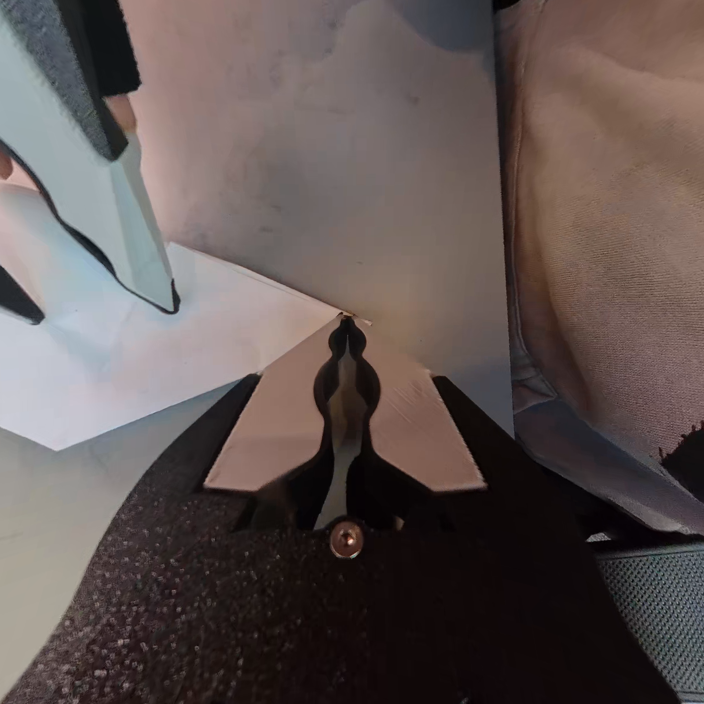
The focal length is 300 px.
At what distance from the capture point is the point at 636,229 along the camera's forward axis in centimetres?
11.8

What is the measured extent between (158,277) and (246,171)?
88 mm

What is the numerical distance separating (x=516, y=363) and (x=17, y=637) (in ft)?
0.92

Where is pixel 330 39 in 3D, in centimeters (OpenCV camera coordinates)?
(-1.3, -19.2, 18.2)

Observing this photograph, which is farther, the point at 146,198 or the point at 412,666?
the point at 146,198

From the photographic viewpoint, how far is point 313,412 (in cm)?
8.3

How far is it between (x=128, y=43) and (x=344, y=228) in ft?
0.33

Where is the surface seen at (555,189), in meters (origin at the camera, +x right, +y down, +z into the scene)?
(0.098, -0.078, 0.143)

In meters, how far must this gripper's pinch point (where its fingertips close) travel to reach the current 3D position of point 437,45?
0.18

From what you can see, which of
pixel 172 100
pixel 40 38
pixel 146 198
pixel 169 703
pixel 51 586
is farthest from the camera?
pixel 172 100

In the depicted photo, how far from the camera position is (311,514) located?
5.43 inches

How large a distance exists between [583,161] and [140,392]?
236 millimetres

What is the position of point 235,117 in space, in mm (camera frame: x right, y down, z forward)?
(-68, -137, 173)

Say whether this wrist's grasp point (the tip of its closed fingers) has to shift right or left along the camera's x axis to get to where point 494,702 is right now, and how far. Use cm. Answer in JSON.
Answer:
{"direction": "right", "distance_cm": 1.8}

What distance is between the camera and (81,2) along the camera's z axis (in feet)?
0.24

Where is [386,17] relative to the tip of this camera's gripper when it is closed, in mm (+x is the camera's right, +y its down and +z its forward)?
(22, -195, 32)

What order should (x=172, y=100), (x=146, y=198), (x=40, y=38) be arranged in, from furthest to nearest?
(x=172, y=100), (x=146, y=198), (x=40, y=38)

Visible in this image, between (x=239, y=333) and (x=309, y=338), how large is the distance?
5.5 centimetres

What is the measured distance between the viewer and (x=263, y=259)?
0.16 meters

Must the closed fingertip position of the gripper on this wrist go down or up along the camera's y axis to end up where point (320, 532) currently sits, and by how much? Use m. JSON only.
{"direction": "down", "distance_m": 0.047}

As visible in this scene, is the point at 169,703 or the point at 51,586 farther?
the point at 51,586

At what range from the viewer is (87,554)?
0.446ft

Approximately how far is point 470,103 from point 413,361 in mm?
174

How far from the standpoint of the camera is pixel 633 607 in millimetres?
194

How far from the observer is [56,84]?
69 millimetres

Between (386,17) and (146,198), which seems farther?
(386,17)

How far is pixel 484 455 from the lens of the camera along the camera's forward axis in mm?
72
